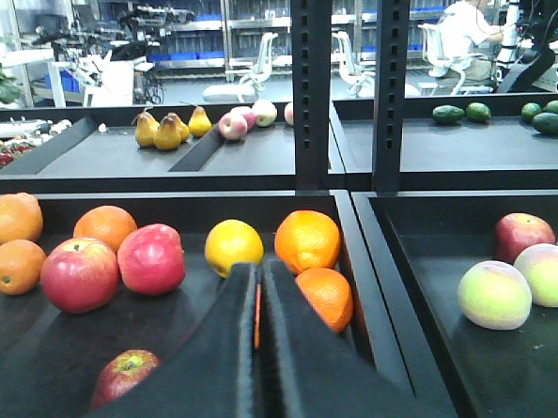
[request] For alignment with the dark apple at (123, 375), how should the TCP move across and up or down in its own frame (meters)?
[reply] Move the gripper 0.110 m left and 0.221 m down.
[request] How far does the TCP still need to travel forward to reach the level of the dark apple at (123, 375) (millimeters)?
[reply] About 205 mm.
